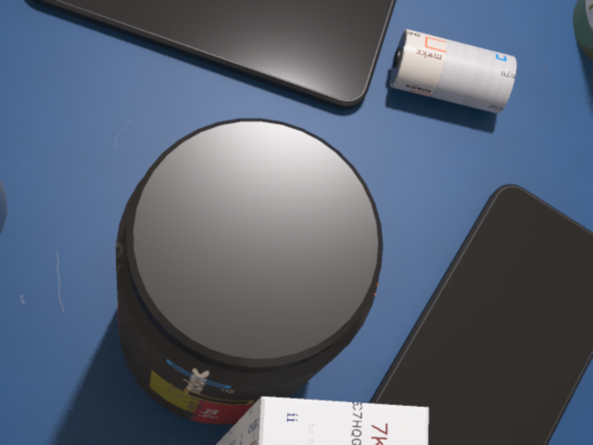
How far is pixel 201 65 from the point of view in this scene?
0.462 metres

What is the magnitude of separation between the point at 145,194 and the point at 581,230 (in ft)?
0.753

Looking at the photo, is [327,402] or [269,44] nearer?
[327,402]

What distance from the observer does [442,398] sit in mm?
427

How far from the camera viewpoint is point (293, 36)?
0.463 metres

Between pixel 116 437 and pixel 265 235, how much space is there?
148 mm

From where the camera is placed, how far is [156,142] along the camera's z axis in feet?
1.471

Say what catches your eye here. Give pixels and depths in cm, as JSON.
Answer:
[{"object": "battery", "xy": [453, 71], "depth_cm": 45.2}]

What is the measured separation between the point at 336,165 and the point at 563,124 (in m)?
0.203

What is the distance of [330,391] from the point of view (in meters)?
0.429

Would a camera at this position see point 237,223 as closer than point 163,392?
Yes

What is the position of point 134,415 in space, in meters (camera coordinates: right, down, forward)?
(-0.064, 0.076, 0.415)

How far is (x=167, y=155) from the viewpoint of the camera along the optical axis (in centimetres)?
30.5

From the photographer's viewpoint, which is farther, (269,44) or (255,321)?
(269,44)

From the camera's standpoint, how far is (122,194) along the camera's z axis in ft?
1.442

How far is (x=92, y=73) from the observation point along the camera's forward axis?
45.3cm

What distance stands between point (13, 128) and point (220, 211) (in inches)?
6.78

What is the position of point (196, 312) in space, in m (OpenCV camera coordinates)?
(-0.028, 0.025, 0.293)
